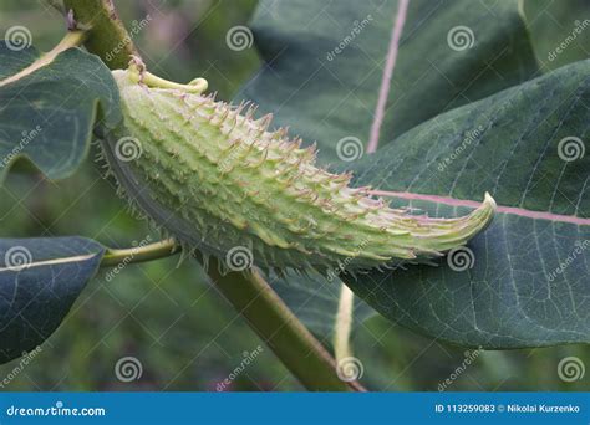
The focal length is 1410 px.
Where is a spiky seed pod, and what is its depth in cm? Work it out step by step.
Position in the image: (259, 189)
Endpoints: (113, 133), (435, 256)
Size in the image = √((435 - 113)² + (256 - 133)²) = 345 px
Actual size ≈ 7.9 cm
Depth = focal length × actual size / size in the image = 1410 × 7.9 / 345 = 32.3 cm
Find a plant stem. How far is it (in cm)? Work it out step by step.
Position in the image: (280, 329)
Endpoints: (214, 261), (340, 390)
Size in the image = √((340 - 214)² + (390 - 261)²) = 180 px
Actual size ≈ 4.8 cm
Depth = focal length × actual size / size in the image = 1410 × 4.8 / 180 = 37.6 cm
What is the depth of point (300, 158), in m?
0.33
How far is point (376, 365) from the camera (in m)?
0.55
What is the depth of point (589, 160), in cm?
34.3
